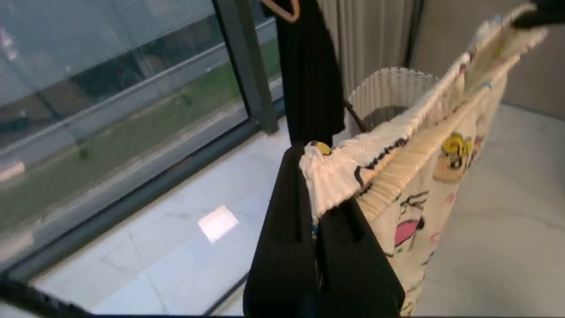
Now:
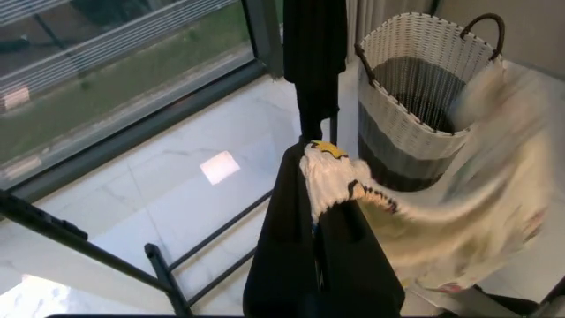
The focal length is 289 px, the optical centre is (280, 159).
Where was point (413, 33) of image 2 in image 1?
[395, 84]
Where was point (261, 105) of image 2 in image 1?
[256, 158]
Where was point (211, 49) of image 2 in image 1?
[204, 108]
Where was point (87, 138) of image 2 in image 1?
[82, 205]
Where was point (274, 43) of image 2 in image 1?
[265, 100]
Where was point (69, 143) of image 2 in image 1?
[62, 212]
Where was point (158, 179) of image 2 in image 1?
[156, 242]
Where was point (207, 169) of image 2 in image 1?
[205, 225]
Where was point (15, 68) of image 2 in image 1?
[12, 143]
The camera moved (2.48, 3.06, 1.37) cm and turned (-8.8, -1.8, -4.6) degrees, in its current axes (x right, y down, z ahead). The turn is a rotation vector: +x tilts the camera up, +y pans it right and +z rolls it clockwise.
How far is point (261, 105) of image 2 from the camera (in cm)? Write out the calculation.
In image 1: (256, 158)
Lens distortion: small
Without the rotation = (256, 158) rotated by (8.8, 1.8, 4.6) degrees = (267, 112)
Parallax in y = 112 - 105 = 7 px, too small to triangulate
Depth by eye ~ 138.7 cm
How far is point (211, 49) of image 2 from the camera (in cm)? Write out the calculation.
In image 1: (204, 108)
Lens distortion: small
Without the rotation = (204, 108) rotated by (8.8, 1.8, 4.6) degrees = (217, 55)
Parallax in x = 217 - 211 = 6 px, too small to triangulate
Depth by eye ~ 137.2 cm
